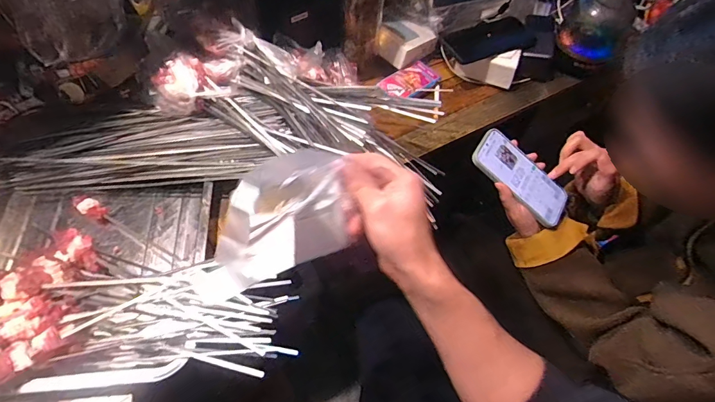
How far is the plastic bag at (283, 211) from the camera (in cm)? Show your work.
Edges: (215, 253), (345, 198)
Actual size across the line of sight: about 12.9 cm
Size in the image = sqrt((345 - 215)^2 + (253 - 198)^2) = 141 px
Focal length: about 400 px
Distance = focal length * actual size / size in the image = 400 * 12.9 / 141 = 36.6 cm
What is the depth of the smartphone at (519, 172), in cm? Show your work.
Edges: (479, 142), (562, 217)
Actual size across the line of sight: about 16.5 cm
Size in the image = sqrt((562 - 479)^2 + (217 - 142)^2) = 112 px
Distance = focal length * actual size / size in the image = 400 * 16.5 / 112 = 58.9 cm
